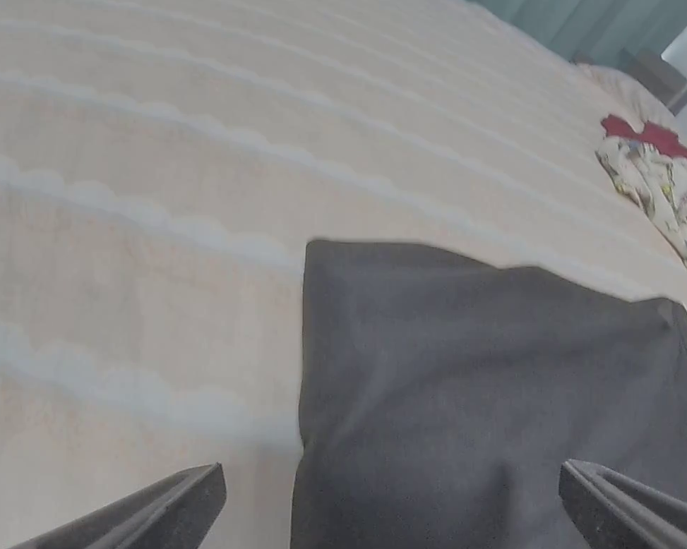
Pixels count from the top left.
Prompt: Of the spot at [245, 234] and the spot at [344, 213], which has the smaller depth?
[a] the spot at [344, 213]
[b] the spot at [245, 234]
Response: [b] the spot at [245, 234]

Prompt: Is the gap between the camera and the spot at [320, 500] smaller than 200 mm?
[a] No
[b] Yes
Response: [b] Yes

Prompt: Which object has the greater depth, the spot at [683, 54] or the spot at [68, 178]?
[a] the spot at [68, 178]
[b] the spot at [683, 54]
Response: [b] the spot at [683, 54]

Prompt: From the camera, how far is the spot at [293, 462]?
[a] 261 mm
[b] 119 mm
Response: [b] 119 mm

